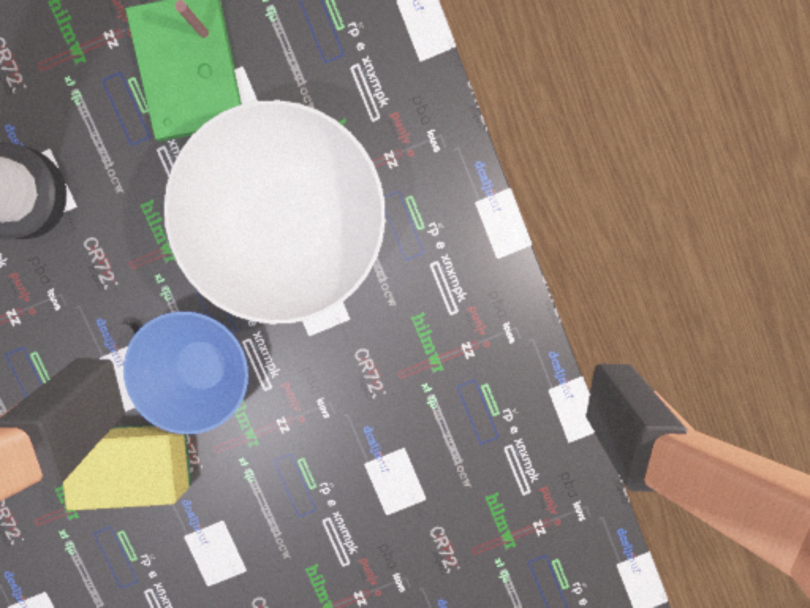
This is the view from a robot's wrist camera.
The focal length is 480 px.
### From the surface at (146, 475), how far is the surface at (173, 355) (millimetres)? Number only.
116

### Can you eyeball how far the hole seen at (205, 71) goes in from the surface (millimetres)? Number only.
5

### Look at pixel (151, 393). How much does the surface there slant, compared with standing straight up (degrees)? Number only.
41

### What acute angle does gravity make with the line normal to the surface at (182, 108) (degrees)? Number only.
0

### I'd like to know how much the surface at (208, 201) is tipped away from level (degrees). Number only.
49

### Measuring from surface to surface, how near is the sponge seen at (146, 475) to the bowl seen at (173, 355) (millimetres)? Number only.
6

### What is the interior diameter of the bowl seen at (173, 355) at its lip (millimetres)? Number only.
111

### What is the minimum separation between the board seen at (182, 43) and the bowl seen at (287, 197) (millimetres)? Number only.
28

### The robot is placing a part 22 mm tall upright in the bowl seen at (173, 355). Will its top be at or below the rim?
yes

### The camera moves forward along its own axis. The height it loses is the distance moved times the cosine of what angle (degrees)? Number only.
5

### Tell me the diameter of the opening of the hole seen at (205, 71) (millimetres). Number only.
14

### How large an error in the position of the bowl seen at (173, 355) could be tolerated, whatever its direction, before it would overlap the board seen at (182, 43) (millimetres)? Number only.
168

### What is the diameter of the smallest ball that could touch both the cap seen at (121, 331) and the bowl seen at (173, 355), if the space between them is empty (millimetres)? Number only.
23

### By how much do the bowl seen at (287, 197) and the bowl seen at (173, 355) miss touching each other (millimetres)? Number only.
25

